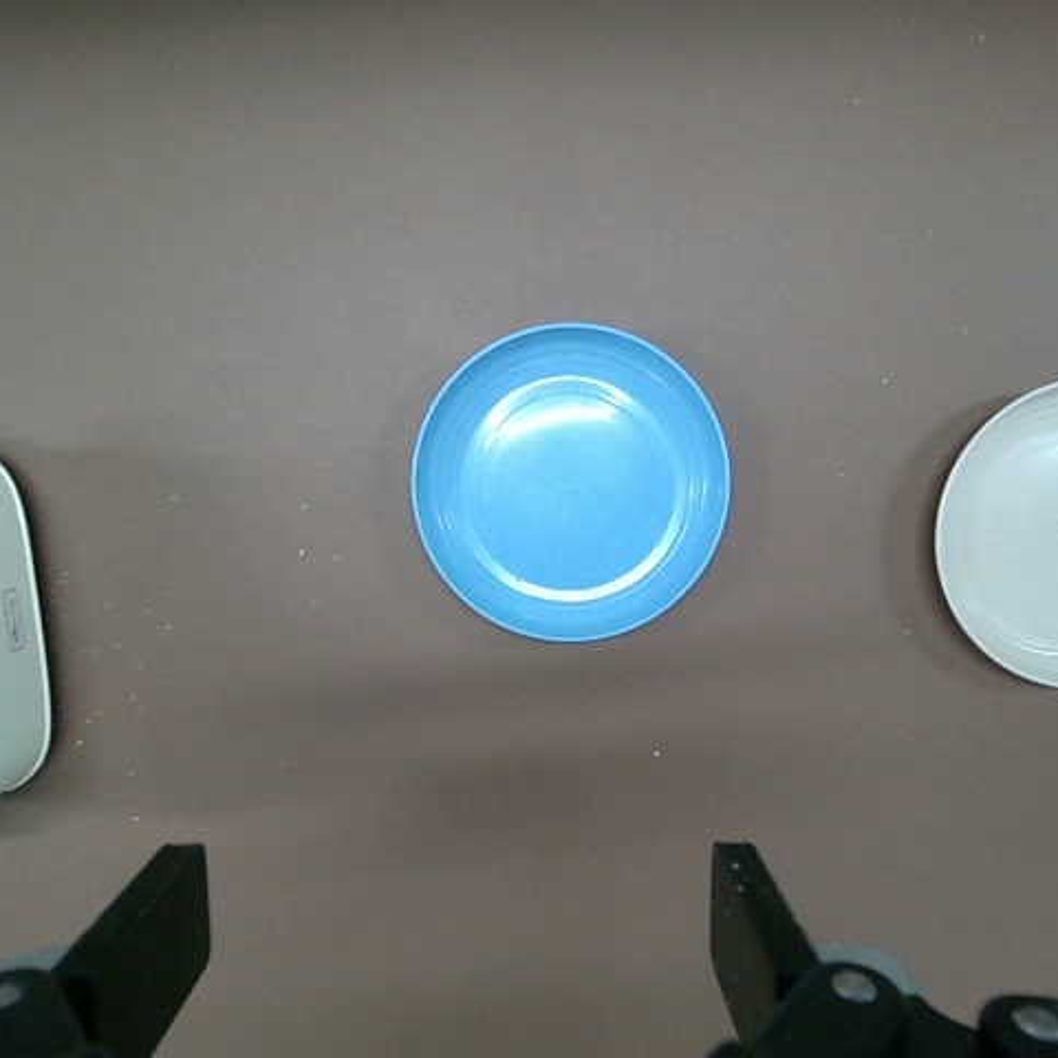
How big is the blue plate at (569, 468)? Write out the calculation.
Physical size ≈ 19.8 cm
Edges: (570, 325), (570, 640)
Size in pixels = 640 − 325 = 315 px
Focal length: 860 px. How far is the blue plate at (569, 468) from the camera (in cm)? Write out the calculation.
Distance = focal length × physical size ÷ size in pixels = 860 × 19.8 ÷ 315 = 54.1 cm
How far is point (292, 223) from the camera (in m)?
0.545
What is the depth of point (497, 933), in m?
0.577
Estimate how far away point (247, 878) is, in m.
0.575
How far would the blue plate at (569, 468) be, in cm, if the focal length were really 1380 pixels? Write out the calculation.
Distance = focal length × physical size ÷ size in pixels = 1380 × 19.8 ÷ 315 = 86.7 cm
